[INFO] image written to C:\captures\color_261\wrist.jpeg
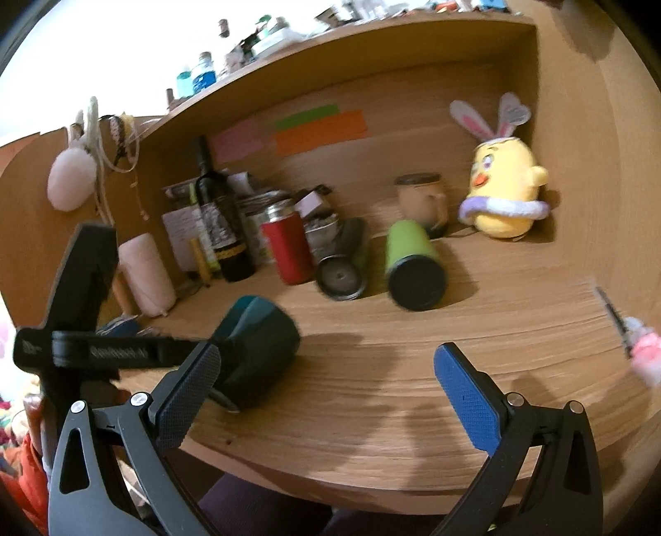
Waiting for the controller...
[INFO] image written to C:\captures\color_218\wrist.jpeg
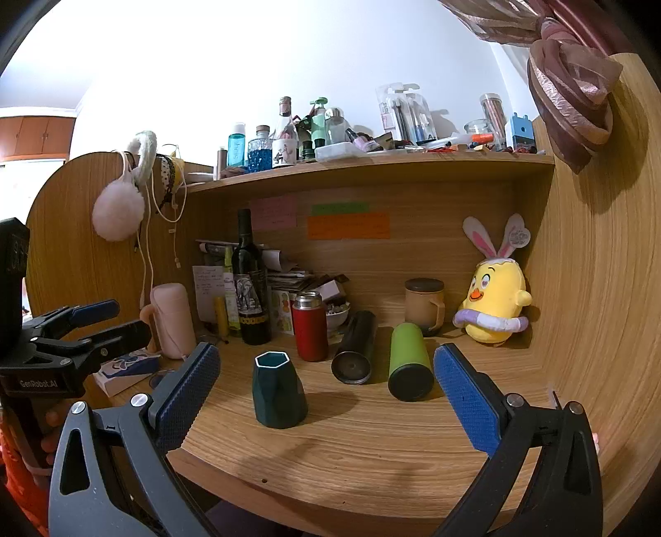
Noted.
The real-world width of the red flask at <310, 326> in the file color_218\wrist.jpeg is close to six centimetres.
